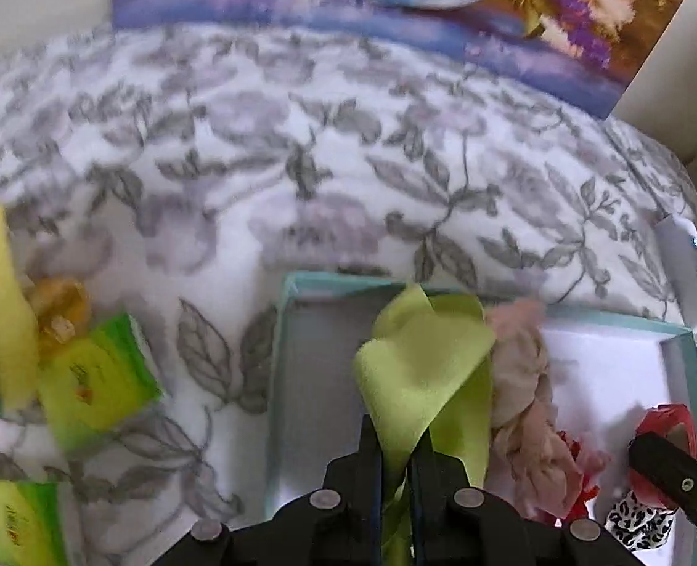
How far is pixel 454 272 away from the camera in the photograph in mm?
219

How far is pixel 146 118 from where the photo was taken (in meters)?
0.244

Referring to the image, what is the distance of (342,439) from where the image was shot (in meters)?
0.166

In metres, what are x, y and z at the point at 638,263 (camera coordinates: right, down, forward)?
(0.248, -0.025, 0.257)

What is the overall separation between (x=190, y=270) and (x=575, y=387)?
0.772ft

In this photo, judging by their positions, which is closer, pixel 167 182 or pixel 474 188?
pixel 167 182

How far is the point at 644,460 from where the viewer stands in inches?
4.28

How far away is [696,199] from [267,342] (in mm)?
561

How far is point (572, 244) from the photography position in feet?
0.814

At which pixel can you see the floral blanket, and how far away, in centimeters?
(330, 164), 24.1 centimeters

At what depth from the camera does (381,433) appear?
4.00 inches

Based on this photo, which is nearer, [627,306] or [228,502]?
[228,502]

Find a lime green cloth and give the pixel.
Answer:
(422, 361)

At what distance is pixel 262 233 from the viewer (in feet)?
0.693

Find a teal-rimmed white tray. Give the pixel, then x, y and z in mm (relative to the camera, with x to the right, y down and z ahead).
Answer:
[283, 336], at (-32, 25, 181)

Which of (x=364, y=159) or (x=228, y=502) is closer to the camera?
(x=228, y=502)

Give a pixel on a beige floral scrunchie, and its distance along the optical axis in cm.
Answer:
[521,399], 14.0 cm

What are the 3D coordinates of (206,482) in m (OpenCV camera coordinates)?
(-0.069, 0.090, 0.150)

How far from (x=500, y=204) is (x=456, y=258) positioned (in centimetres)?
6.5

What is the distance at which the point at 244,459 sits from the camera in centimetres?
15.8

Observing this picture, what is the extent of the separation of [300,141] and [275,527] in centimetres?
23.4
